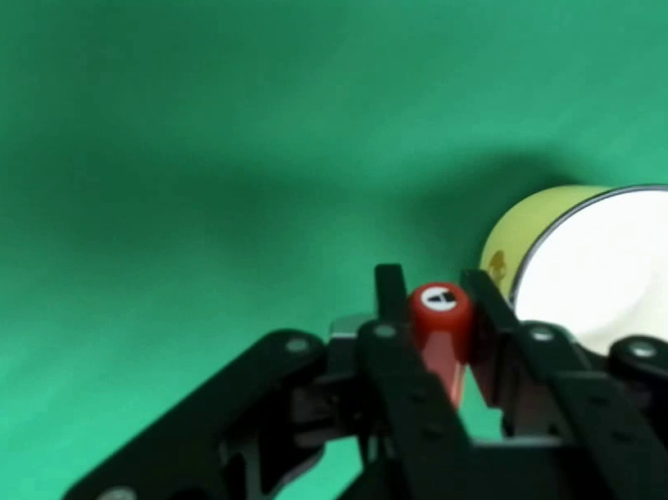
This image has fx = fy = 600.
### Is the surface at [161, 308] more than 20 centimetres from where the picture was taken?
yes

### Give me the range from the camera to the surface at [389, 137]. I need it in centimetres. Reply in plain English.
About 29 centimetres from the camera.

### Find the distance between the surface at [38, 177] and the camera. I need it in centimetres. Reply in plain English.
I'd say 30 centimetres.

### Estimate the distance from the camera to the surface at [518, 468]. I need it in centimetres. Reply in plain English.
I'd estimate 9 centimetres.

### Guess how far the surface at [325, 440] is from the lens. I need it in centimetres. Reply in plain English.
It's about 12 centimetres away.

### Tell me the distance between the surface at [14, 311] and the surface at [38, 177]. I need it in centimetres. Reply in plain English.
The distance is about 7 centimetres.

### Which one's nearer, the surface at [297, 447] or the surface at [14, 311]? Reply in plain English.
Looks like the surface at [297, 447].

